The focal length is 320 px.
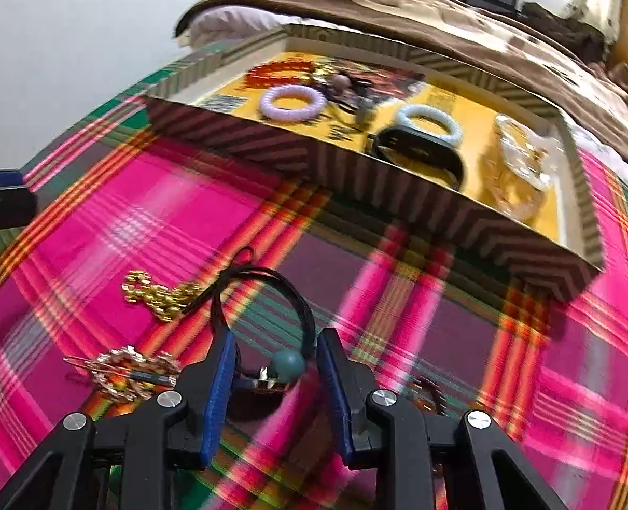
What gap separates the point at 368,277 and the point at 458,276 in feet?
0.159

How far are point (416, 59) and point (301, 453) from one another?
35.9 cm

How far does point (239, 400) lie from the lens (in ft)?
0.371

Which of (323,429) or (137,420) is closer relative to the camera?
(137,420)

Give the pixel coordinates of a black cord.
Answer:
[276, 281]

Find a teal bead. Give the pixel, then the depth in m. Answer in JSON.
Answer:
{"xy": [290, 364], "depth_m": 0.112}

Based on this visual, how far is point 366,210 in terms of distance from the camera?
6.95 inches

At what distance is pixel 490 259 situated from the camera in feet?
0.509

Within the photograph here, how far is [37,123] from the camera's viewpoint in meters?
0.805

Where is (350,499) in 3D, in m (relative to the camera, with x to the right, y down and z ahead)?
(0.017, 0.090, 0.092)

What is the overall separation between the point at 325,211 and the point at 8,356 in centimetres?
19.9

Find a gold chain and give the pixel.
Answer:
(157,297)

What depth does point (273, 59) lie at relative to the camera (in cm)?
31.4

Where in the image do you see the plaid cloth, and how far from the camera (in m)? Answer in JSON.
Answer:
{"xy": [152, 201], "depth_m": 0.175}

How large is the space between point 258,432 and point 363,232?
109mm

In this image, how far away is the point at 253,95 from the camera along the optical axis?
249 mm

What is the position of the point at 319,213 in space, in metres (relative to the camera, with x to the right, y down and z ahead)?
(0.003, -0.023, 0.173)

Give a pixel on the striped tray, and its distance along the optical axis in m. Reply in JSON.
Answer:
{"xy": [380, 180], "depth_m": 0.156}

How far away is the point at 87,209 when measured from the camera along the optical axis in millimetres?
170

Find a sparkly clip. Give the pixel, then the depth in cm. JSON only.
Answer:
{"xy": [131, 372], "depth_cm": 10.5}

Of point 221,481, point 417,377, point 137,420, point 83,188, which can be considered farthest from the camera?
point 83,188

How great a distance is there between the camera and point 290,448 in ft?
0.340
